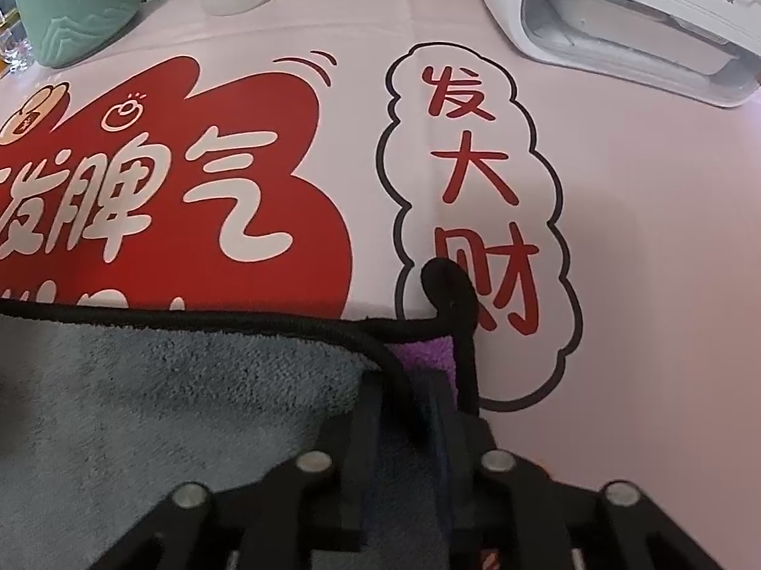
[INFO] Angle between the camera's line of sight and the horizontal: 65 degrees
